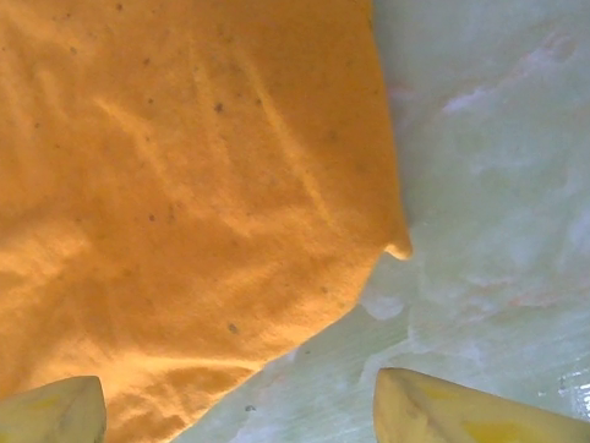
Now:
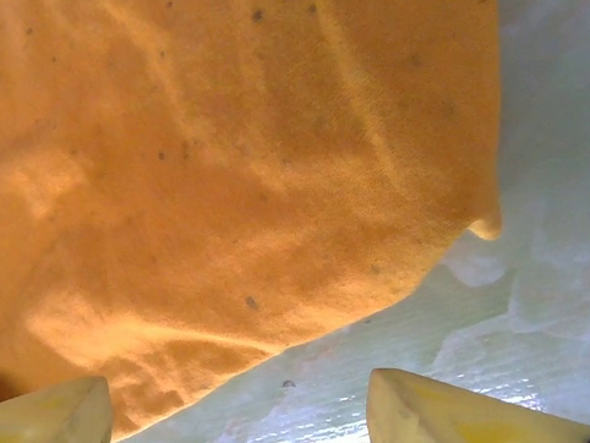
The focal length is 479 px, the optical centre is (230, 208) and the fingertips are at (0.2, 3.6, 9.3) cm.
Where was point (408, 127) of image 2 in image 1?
[333, 183]
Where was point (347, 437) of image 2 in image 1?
out of view
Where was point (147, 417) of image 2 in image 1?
out of view
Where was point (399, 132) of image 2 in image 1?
[328, 187]
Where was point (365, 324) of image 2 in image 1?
[305, 354]
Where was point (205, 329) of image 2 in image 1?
[197, 356]
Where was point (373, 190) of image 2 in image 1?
[316, 230]
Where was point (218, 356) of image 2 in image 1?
[210, 378]
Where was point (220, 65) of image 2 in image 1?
[194, 145]
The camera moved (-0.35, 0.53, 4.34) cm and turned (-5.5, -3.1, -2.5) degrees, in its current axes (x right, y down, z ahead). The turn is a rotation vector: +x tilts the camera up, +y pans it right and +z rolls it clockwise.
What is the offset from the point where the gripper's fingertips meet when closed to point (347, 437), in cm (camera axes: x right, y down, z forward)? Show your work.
Match in image 1: out of view, so can't triangulate
Depth by eye: about 15.7 cm
Right of the camera = (x - centre x) * depth / focal length = (347 - 230) * 15.7 / 479 = 3.8 cm
Down from the camera = (y - centre y) * depth / focal length = (437 - 208) * 15.7 / 479 = 7.5 cm
From the fingertips = (right, down, depth) - fingertips = (3.8, 7.5, 15.7) - (0.2, 3.6, 9.3) = (3.6, 3.9, 6.4) cm
Between the fingers? no
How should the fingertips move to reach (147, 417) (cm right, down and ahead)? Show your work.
Match in image 1: out of view, so can't triangulate
Depth by eye: about 18.8 cm
Right of the camera = (x - centre x) * depth / focal length = (147 - 230) * 18.8 / 479 = -3.3 cm
Down from the camera = (y - centre y) * depth / focal length = (417 - 208) * 18.8 / 479 = 8.2 cm
From the fingertips = (right, down, depth) - fingertips = (-3.3, 8.2, 18.8) - (0.2, 3.6, 9.3) = (-3.5, 4.6, 9.5) cm
Between the fingers? no
